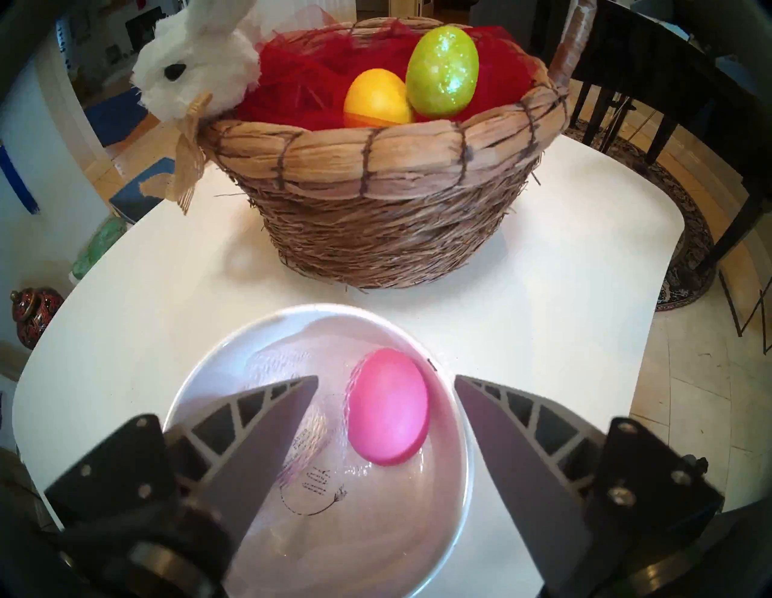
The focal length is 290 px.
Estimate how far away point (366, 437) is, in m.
0.121
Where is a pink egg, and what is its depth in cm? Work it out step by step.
Pixel: (388, 407)
Edges: (386, 466), (388, 348)
Size in the image = √((388 - 386)² + (466 - 348)²) = 118 px
Physical size ≈ 5.2 cm
Distance from the camera = focal length · physical size / size in the image = 290 · 5.2 / 118 = 12.8 cm
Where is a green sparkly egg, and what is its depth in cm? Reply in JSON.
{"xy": [442, 70], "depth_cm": 12.0}
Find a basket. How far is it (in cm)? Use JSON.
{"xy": [388, 218], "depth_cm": 14.2}
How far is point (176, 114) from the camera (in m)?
0.114
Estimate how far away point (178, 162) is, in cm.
13.6
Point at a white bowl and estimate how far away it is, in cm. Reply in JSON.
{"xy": [460, 472], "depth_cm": 11.1}
